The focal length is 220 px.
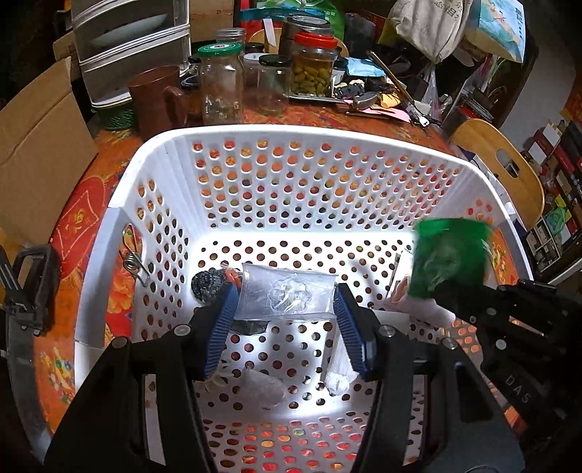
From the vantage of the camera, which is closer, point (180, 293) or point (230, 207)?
point (180, 293)

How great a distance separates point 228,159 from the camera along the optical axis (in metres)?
0.158

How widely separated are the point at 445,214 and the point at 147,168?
28.3 centimetres

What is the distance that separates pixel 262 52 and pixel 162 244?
44.9 centimetres

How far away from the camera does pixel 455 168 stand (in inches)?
6.42

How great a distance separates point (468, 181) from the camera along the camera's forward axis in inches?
6.54

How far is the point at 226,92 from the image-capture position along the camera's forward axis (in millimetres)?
263

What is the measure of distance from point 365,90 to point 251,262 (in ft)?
1.486

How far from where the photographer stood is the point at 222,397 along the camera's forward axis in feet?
0.464

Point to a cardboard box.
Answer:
(36, 146)

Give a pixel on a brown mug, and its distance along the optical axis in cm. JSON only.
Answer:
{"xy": [156, 98], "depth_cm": 24.1}

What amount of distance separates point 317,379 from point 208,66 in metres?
0.369

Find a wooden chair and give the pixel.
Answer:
[502,159]

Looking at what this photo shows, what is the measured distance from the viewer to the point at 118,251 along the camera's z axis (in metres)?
0.091

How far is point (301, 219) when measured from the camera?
0.216 m

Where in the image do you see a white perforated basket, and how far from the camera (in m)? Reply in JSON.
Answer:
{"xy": [164, 152], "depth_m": 0.129}

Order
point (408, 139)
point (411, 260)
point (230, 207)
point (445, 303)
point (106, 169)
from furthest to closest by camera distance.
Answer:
1. point (408, 139)
2. point (106, 169)
3. point (411, 260)
4. point (230, 207)
5. point (445, 303)

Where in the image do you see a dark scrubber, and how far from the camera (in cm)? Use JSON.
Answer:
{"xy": [209, 287], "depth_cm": 15.6}

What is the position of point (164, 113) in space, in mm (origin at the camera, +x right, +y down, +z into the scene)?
(-180, -172, 266)

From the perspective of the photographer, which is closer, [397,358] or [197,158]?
[397,358]

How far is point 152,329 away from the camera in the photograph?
0.383ft

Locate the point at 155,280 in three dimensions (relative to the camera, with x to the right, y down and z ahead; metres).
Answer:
(-0.089, 0.035, 0.132)

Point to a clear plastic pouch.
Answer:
(287, 296)
